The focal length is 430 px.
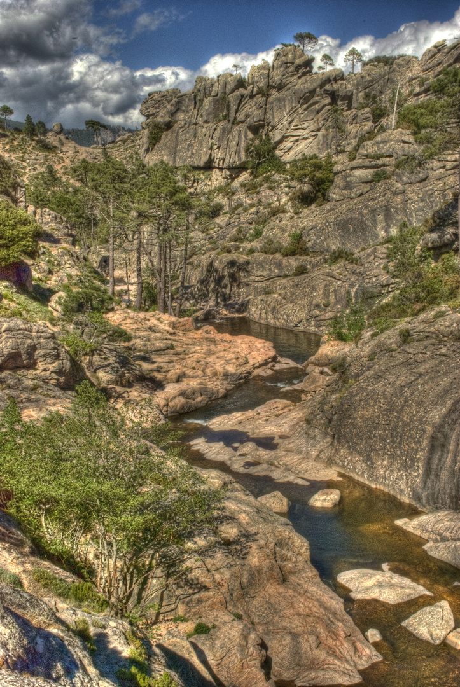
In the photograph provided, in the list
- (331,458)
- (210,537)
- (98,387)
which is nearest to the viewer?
(210,537)

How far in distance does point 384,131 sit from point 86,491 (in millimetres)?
85641

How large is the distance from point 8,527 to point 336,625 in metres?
10.2

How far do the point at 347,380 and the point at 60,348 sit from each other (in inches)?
762

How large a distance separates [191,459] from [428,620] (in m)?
15.4

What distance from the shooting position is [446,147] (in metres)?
34.2

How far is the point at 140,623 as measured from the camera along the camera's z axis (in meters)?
11.9

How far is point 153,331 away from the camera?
44.1 metres

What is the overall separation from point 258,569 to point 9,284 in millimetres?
27422

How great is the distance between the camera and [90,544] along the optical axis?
496 inches

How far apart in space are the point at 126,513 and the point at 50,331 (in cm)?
2125

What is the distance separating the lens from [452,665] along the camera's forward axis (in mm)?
12617

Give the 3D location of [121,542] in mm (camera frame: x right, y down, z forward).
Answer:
(-2841, 5238, 11367)

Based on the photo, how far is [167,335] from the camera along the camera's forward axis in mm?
44281

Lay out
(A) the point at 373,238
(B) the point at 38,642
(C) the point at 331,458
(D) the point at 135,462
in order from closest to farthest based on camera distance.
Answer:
(B) the point at 38,642 < (D) the point at 135,462 < (C) the point at 331,458 < (A) the point at 373,238

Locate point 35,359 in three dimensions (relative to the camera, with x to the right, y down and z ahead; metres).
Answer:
(-12.36, 0.99, 27.58)

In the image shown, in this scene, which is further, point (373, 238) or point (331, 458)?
point (373, 238)

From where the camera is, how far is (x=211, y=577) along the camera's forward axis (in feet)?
45.6

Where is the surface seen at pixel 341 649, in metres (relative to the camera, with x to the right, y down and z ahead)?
(3.33, 9.17, 12.95)

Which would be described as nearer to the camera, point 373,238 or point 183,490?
point 183,490

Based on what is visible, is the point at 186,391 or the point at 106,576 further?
the point at 186,391

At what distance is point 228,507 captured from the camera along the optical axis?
17.0 m

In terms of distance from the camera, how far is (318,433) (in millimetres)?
26719
